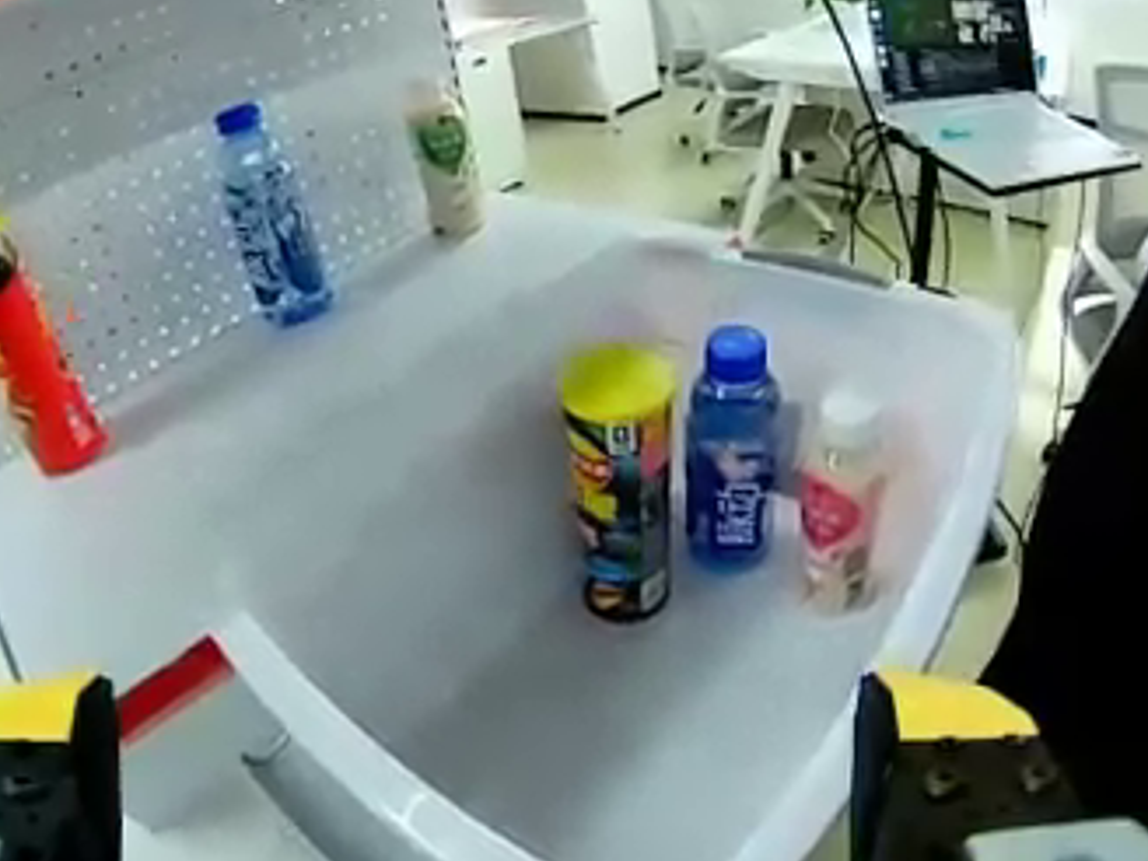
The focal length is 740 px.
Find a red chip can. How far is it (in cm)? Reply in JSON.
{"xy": [22, 341], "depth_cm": 47.6}
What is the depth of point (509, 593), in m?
0.507
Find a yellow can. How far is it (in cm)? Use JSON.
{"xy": [621, 481], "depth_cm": 43.9}
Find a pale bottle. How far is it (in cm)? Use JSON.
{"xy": [449, 155], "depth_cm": 75.4}
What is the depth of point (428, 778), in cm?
42.8
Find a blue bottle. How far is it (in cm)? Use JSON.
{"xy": [733, 446], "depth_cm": 46.0}
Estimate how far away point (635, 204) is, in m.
3.233
